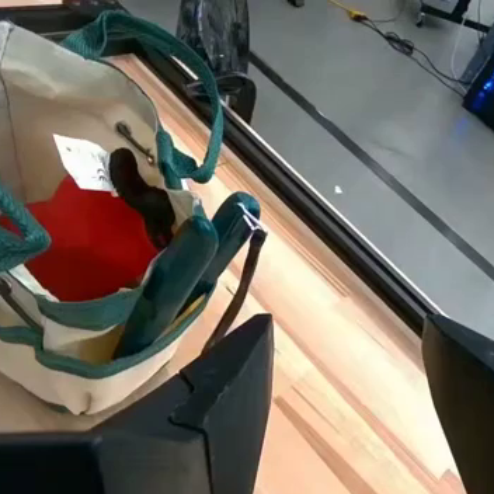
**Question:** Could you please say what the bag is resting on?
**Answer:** A light wooden surface

**Question:** from the fingertips, is the spot at 87,246 under 50 cm away
(Y/N)
**Answer:** Y

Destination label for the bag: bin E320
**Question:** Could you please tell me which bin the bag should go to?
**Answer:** The bag should go to bin E320.

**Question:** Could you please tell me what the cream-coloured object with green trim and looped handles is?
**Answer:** A tote bag

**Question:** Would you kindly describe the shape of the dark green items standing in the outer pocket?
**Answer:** They are long and narrow with rounded ends.

